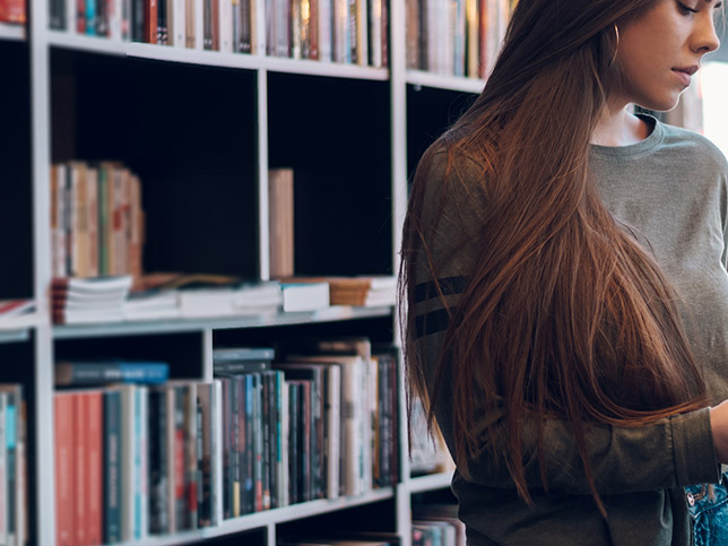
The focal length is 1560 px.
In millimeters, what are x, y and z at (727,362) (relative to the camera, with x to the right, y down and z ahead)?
(388, 96, 1651)

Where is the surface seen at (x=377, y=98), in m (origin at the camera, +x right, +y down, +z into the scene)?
(0.02, -0.33, 2.96)

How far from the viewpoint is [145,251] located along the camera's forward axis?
2.66 m

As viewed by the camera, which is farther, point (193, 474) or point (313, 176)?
point (313, 176)

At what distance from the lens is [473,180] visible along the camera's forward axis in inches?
60.2

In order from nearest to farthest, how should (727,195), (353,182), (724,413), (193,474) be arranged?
(724,413), (727,195), (193,474), (353,182)

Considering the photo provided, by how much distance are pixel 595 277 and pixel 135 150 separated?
53.6 inches

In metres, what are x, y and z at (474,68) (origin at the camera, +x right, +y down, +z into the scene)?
(0.23, -0.42, 3.21)

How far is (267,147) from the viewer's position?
9.67 feet

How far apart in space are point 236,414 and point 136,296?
32 cm

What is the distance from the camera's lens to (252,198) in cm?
262

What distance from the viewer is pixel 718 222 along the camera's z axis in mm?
1727

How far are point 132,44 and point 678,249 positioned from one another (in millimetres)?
1066

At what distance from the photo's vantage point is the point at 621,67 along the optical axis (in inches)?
63.6

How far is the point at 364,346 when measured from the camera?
2860 millimetres

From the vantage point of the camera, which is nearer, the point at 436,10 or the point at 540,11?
the point at 540,11

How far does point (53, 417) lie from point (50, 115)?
571mm

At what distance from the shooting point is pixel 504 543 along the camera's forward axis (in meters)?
1.52

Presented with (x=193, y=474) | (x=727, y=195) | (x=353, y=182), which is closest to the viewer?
(x=727, y=195)

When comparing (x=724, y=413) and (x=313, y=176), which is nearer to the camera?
(x=724, y=413)

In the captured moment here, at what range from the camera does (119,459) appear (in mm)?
2375

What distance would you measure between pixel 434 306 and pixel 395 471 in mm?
1436

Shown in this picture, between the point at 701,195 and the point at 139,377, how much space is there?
1068mm
